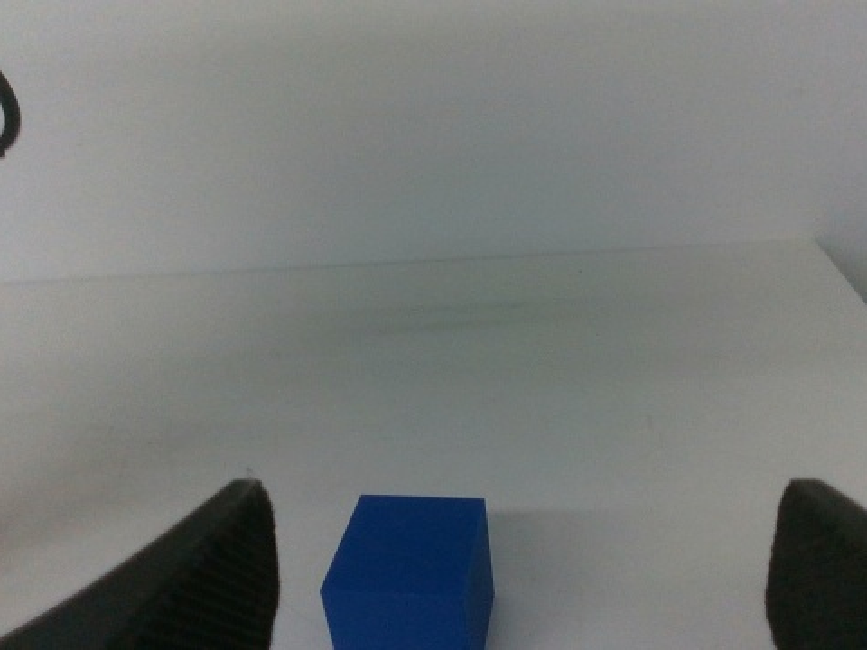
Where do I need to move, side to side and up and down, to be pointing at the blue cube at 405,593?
31 mm left, then 107 mm down

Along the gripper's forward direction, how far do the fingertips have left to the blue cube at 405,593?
126 mm

